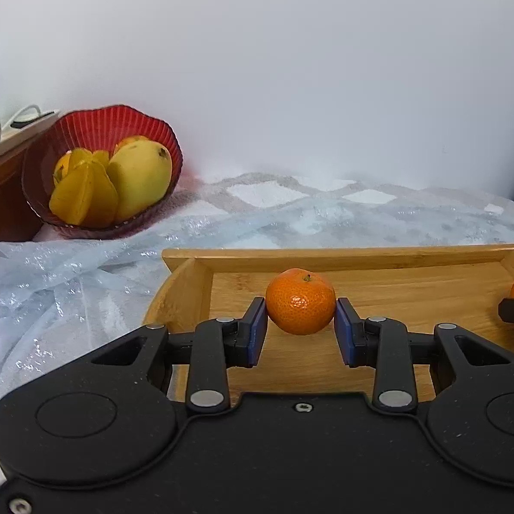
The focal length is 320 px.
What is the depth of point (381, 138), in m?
0.548
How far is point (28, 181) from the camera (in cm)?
27.7
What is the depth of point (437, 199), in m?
0.520
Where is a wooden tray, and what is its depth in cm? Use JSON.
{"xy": [347, 255], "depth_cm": 27.6}
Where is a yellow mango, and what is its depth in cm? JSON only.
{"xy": [141, 176], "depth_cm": 31.1}
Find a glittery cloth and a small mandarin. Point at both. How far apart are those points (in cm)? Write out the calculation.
Glittery cloth: pixel (88, 275), depth ≈ 23.4 cm
Small mandarin: pixel (300, 307), depth ≈ 13.7 cm
Gap in the image plane ≈ 18.6 cm
Depth gap = 23.4 - 13.7 = 9.7 cm
Total distance = √(gap in the image plane² + depth gap²) = √(18.6² + 9.7²) = 21.0 cm
